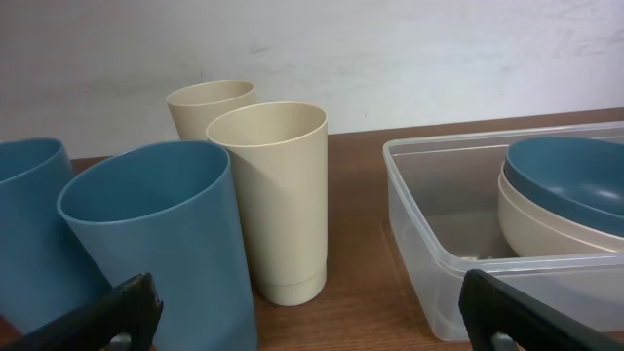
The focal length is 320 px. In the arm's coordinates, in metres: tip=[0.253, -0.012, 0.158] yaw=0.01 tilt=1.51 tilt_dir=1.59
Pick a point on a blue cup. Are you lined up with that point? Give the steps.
Blue cup: pixel (152, 190)
Spot straight below the gripper: below the image
Error right in the image ≈ -0.126 m
Error up in the image ≈ 0.137 m
Image right, in the arm's axes = (cos(yaw), sin(yaw)) = (cos(0.01), sin(0.01)) = (1.000, 0.010)
Image up, in the arm's axes = (-sin(yaw), cos(yaw)) = (-0.010, 1.000)
Move = error right · image right + error up · image up = -0.126 · (1.000, 0.010) + 0.137 · (-0.010, 1.000) = (-0.127, 0.136) m
Goal = tip + move = (0.253, -0.012) + (-0.127, 0.136) = (0.126, 0.124) m
Length of the move = √((-0.127)² + 0.136²) = 0.186 m
Lined up (within 0.02 m)? 0.186 ≥ 0.02, so no
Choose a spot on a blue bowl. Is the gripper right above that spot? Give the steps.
Blue bowl: pixel (564, 171)
Spot straight below the gripper: below the image
Error right in the image ≈ 0.270 m
Error up in the image ≈ 0.240 m
Image right, in the arm's axes = (cos(yaw), sin(yaw)) = (cos(0.01), sin(0.01)) = (1.000, 0.010)
Image up, in the arm's axes = (-sin(yaw), cos(yaw)) = (-0.010, 1.000)
Move = error right · image right + error up · image up = 0.270 · (1.000, 0.010) + 0.240 · (-0.010, 1.000) = (0.268, 0.243) m
Goal = tip + move = (0.253, -0.012) + (0.268, 0.243) = (0.521, 0.231) m
Length of the move = √(0.268² + 0.243²) = 0.362 m
Lined up (within 0.02 m)? 0.362 ≥ 0.02, so no
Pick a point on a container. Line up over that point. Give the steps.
Container: pixel (443, 167)
Spot straight below the gripper: below the image
Error right in the image ≈ 0.141 m
Error up in the image ≈ 0.253 m
Image right, in the arm's axes = (cos(yaw), sin(yaw)) = (cos(0.01), sin(0.01)) = (1.000, 0.010)
Image up, in the arm's axes = (-sin(yaw), cos(yaw)) = (-0.010, 1.000)
Move = error right · image right + error up · image up = 0.141 · (1.000, 0.010) + 0.253 · (-0.010, 1.000) = (0.138, 0.254) m
Goal = tip + move = (0.253, -0.012) + (0.138, 0.254) = (0.391, 0.242) m
Length of the move = √(0.138² + 0.254²) = 0.289 m
Lined up already (within 0.02 m)? 0.289 ≥ 0.02, so no
